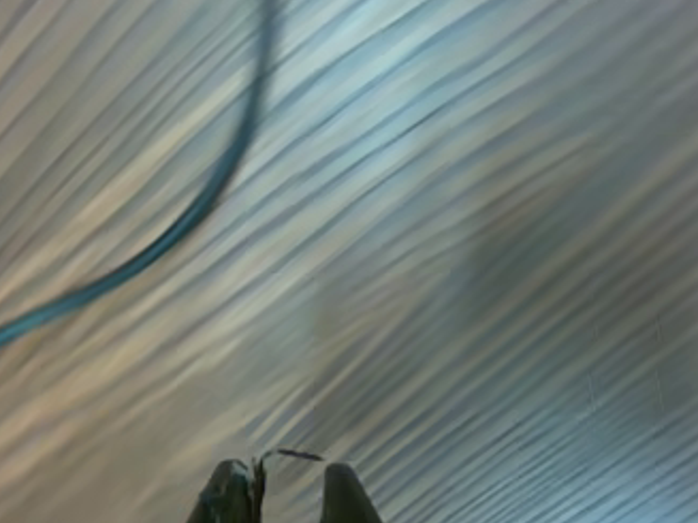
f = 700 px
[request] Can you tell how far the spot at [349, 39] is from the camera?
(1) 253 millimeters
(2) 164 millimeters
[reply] 2
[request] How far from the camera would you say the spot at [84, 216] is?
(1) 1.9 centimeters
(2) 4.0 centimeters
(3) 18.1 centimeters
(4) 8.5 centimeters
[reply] 3
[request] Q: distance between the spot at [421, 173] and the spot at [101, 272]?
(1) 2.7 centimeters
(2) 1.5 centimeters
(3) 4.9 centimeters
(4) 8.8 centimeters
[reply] 4
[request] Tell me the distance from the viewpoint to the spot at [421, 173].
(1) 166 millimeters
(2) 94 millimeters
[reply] 1
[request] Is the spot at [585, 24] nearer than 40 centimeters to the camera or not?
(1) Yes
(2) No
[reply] 1
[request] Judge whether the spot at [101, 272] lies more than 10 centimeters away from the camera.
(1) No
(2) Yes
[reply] 2
